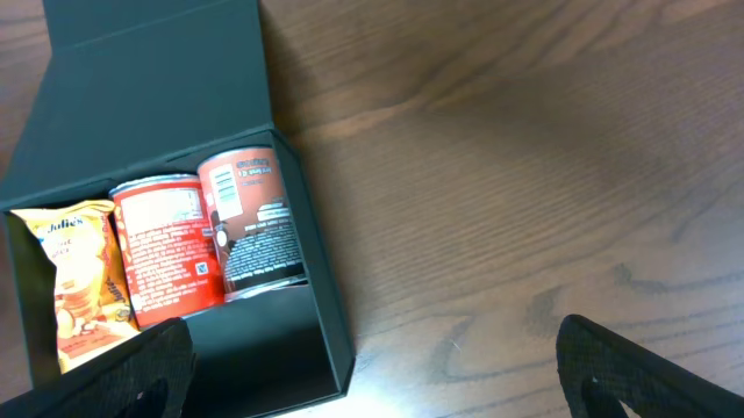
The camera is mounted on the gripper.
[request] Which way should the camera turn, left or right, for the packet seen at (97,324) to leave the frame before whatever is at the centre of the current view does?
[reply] right
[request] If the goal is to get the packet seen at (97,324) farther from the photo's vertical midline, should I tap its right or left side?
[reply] right
